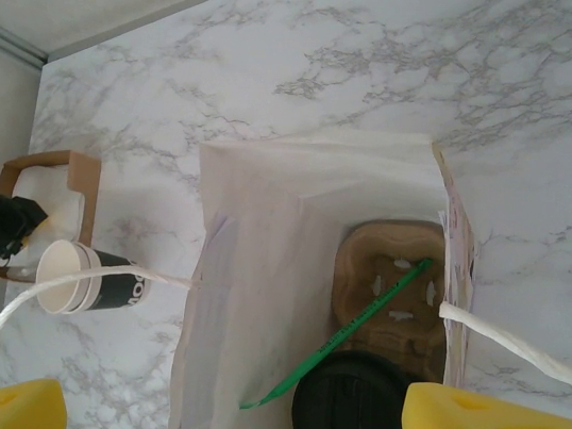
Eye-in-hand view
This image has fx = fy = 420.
State whether the white paper bag at 258,247 appears to the right or left of the fingertips in the image.

right

In the camera image, is the takeout coffee at 355,417 up or down from the brown cardboard carrier at 370,258?

down

To get to the takeout coffee at 355,417, must the white paper bag at 258,247 move right or left in the picture?

right

With respect to the picture, does the white paper bag at 258,247 head down or up to reach the green stirrer at 339,335?

down

Which way along the left-right axis of the frame is the hand from the green stirrer at 339,335?

left

Is the brown cardboard carrier at 370,258 offset to the left relative to the end effector? Write 1 for yes and 0 for no.

0

Does pushing the gripper 3 inches ahead make its fingertips overshoot the white paper bag at 258,247? Write 1 for yes and 0 for no.

0

